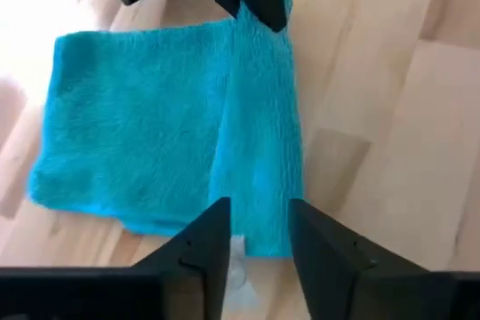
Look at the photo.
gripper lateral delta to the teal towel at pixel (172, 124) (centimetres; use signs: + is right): -5
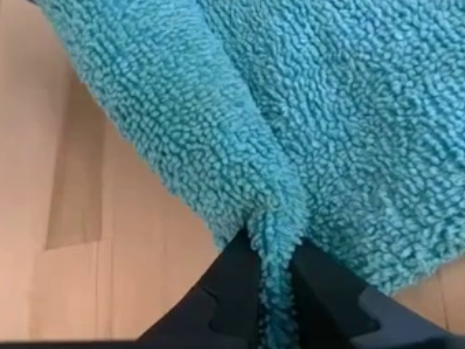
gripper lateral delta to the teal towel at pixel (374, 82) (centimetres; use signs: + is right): 3
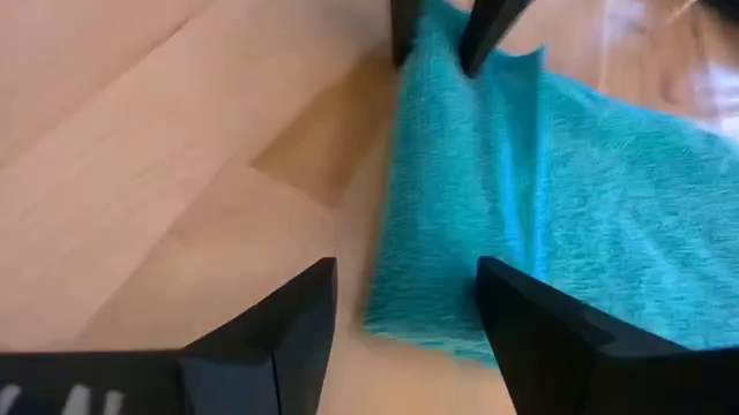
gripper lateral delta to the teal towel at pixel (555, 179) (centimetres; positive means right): 6
